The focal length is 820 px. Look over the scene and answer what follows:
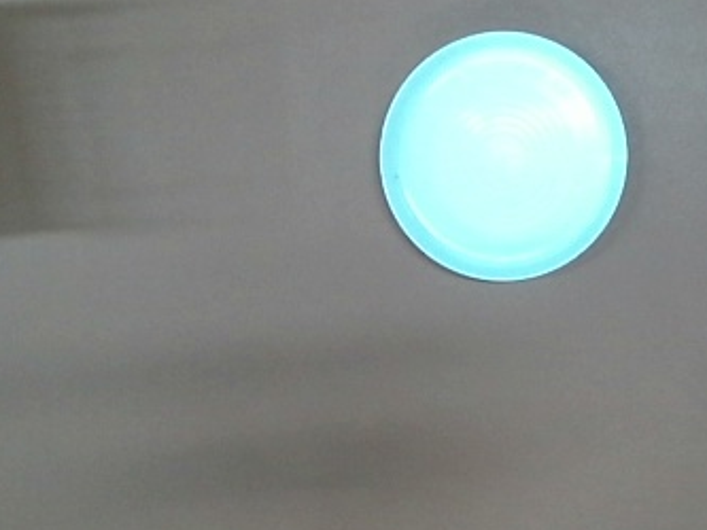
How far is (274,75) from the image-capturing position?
0.646m

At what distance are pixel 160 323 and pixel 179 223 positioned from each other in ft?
0.266

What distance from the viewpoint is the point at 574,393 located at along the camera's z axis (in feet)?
2.081

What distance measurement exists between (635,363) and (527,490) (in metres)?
0.135

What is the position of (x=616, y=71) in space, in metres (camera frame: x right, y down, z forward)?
(0.199, -0.148, 0.607)

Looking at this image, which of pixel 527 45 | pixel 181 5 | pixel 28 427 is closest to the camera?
pixel 527 45

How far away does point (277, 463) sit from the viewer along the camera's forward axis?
67.6cm

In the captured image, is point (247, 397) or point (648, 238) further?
point (247, 397)

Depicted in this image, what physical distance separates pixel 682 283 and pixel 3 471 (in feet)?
1.871

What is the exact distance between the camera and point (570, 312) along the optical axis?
2.064 feet

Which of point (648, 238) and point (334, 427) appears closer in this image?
point (648, 238)

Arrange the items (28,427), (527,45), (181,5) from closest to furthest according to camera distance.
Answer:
(527,45) → (181,5) → (28,427)

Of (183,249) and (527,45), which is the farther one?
(183,249)

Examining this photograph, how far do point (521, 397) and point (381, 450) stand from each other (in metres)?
0.121

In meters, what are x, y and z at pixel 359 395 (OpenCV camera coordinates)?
(0.006, 0.104, 0.660)

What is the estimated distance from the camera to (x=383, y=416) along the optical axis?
25.95 inches

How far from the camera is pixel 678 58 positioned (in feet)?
1.963

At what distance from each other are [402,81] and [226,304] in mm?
222

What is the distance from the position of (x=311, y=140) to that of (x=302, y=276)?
10.6 cm

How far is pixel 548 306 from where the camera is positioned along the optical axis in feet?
2.070

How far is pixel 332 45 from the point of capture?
0.638 meters

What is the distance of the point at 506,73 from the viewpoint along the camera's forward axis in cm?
61.6

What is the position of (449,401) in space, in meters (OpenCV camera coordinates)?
(0.077, 0.109, 0.650)
